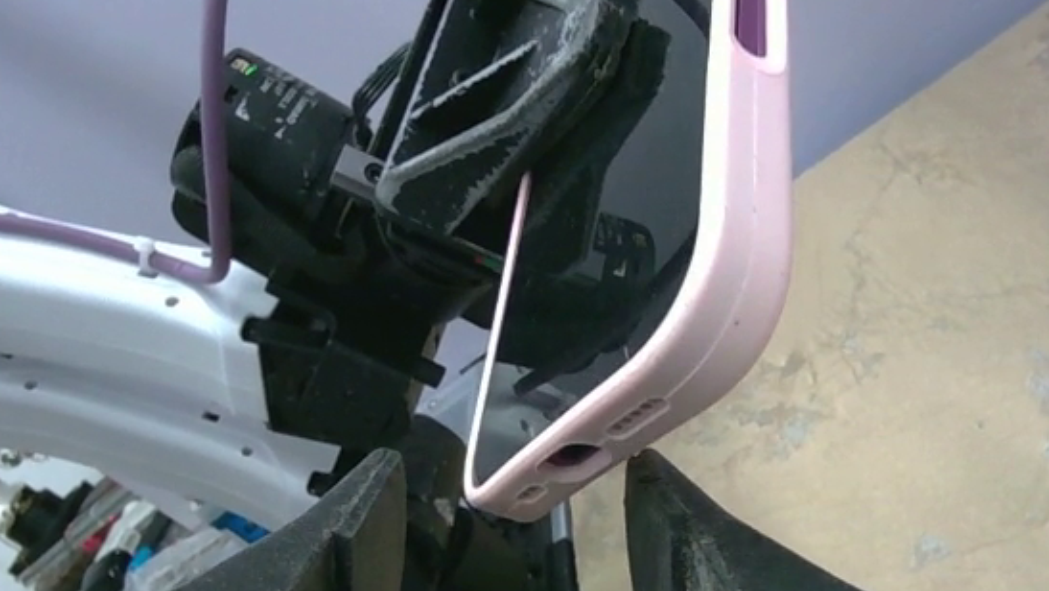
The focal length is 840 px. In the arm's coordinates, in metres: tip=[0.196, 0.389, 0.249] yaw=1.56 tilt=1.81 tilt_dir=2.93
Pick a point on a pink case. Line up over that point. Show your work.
Pink case: pixel (679, 375)
Spot straight below the gripper: below the image
Gap right in the image ~ 0.042 m
Gap up in the image ~ -0.037 m (measured parallel to the ground, though from here the point appears above the landing spot)
Image right, in the arm's axes = (cos(yaw), sin(yaw)) = (cos(1.56), sin(1.56)) = (0.011, 1.000)
Image up, in the arm's axes = (-sin(yaw), cos(yaw)) = (-1.000, 0.011)
Move = gap right * image right + gap up * image up = 0.042 * (0.011, 1.000) + (-0.037) * (-1.000, 0.011) = (0.037, 0.042) m
Goal = tip + move = (0.196, 0.389) + (0.037, 0.042) = (0.233, 0.431) m
Length of the move = sqrt(0.037**2 + 0.042**2) = 0.056 m
Lined up before the move (within 0.02 m)? 0.056 >= 0.02, so no
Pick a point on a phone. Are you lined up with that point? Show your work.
Phone: pixel (635, 323)
Spot straight below the gripper: below the image
Gap right in the image ~ 0.040 m
Gap up in the image ~ -0.029 m (measured parallel to the ground, though from here the point appears above the landing spot)
Image right, in the arm's axes = (cos(yaw), sin(yaw)) = (cos(1.56), sin(1.56)) = (0.011, 1.000)
Image up, in the arm's axes = (-sin(yaw), cos(yaw)) = (-1.000, 0.011)
Move = gap right * image right + gap up * image up = 0.040 * (0.011, 1.000) + (-0.029) * (-1.000, 0.011) = (0.029, 0.040) m
Goal = tip + move = (0.196, 0.389) + (0.029, 0.040) = (0.225, 0.429) m
Length of the move = sqrt(0.029**2 + 0.040**2) = 0.049 m
Lined up (within 0.02 m)? 0.049 >= 0.02, so no
